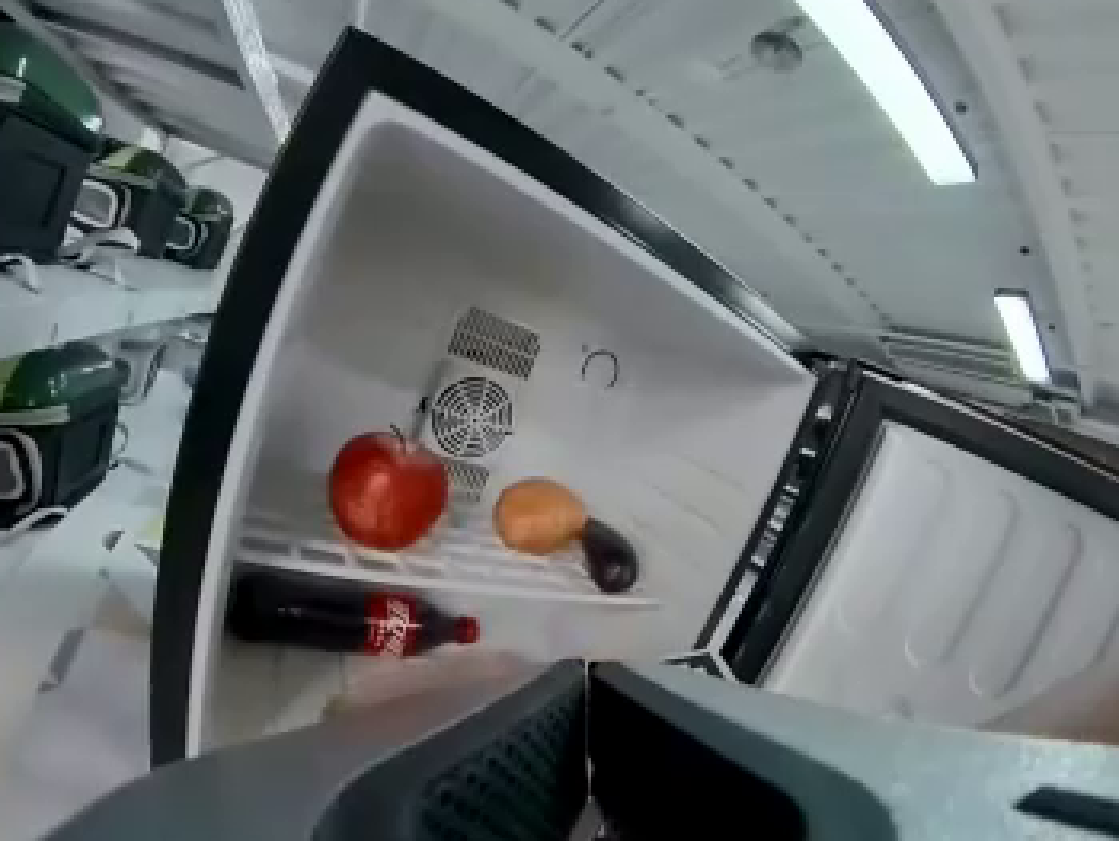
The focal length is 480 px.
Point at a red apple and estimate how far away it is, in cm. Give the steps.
Pixel: (388, 490)
Edges: (330, 490), (446, 490)
Size in pixels = 446 - 330 = 116 px
True size ≈ 7.5 cm
Distance = focal length × true size / size in pixels = 480 × 7.5 / 116 = 31.0 cm
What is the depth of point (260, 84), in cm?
63.7
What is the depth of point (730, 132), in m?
2.57
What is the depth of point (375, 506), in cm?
29.0
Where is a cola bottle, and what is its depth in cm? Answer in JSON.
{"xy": [324, 618], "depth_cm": 38.9}
